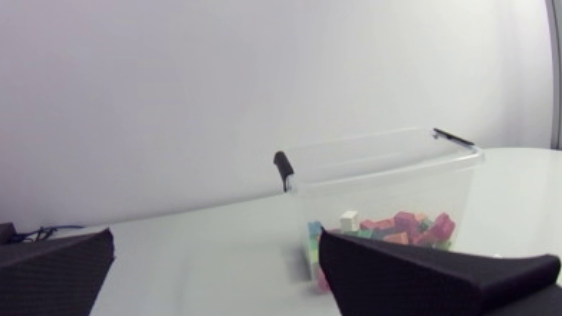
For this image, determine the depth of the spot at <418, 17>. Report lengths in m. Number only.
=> 0.805
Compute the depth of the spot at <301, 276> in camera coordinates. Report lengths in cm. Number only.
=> 48.0
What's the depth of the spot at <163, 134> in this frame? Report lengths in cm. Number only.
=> 70.5
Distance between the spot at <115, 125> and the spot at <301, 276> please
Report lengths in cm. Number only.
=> 51.7
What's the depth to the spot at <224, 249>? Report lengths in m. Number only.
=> 0.577
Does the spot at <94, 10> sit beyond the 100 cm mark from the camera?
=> nope
